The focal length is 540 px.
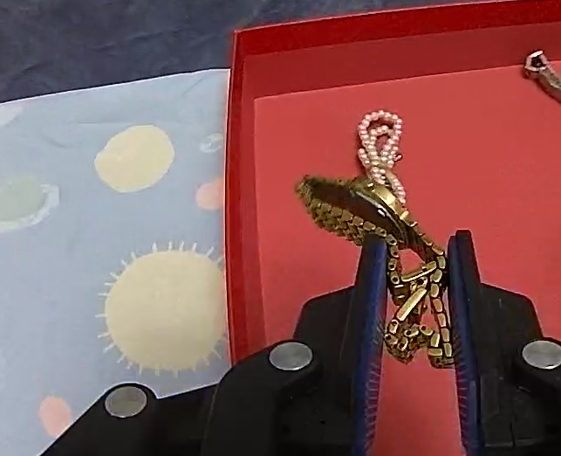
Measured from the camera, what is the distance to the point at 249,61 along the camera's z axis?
27.7 cm

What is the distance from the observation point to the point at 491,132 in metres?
0.263

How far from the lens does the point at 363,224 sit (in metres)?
0.134

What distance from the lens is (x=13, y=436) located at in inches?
8.78

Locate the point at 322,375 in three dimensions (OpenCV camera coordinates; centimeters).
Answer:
(0.5, 2.2, 8.0)

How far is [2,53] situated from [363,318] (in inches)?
35.81

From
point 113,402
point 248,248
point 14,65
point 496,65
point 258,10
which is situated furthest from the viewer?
point 14,65

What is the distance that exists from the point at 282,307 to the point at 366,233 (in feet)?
0.376

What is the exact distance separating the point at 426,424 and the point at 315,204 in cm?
11.0

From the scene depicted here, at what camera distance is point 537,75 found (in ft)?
0.886

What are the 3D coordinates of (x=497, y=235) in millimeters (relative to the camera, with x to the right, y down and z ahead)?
(98, 5, 234)

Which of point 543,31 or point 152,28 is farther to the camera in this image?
point 152,28

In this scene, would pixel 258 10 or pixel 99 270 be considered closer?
pixel 99 270

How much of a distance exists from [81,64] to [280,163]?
67.3 centimetres

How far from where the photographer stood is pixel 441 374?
0.686ft

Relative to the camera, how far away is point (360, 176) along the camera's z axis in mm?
264

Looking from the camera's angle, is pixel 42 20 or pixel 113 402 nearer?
pixel 113 402

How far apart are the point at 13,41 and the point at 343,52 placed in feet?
2.393

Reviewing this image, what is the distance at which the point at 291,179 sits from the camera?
26.9 cm

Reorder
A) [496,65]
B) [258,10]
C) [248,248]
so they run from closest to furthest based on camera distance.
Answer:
[248,248] → [496,65] → [258,10]

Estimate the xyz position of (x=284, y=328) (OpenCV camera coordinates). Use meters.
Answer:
(0.001, 0.043, 0.230)

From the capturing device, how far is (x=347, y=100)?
11.38 inches

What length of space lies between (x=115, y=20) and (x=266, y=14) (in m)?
0.240
